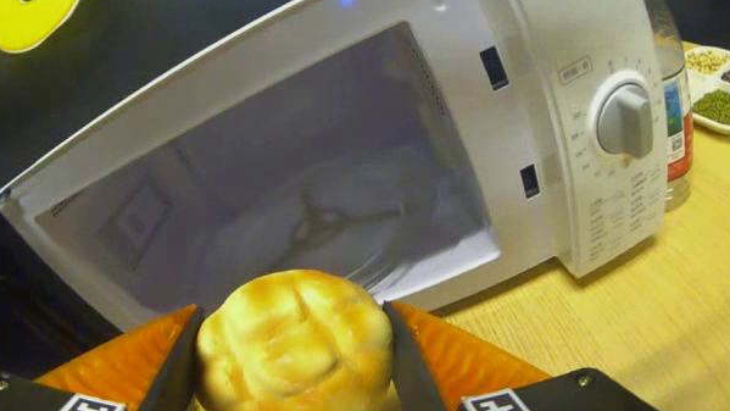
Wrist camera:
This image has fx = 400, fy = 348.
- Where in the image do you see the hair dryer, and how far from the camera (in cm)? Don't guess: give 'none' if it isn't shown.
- none
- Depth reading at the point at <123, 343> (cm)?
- The distance between the lens and the point at <123, 343> is 10.3 cm.
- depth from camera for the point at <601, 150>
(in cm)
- The depth of the point at <601, 150> is 17.0 cm.
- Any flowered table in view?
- No.
